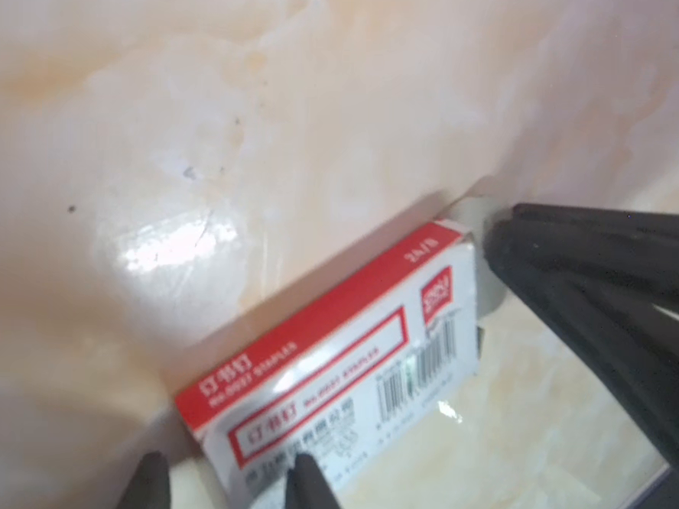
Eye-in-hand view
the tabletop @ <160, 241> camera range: 3 inches
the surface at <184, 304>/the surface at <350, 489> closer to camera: the surface at <184, 304>
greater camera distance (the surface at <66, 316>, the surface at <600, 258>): the surface at <600, 258>
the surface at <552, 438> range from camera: 9 inches
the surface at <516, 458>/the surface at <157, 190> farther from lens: the surface at <516, 458>
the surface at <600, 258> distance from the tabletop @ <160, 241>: 4 inches
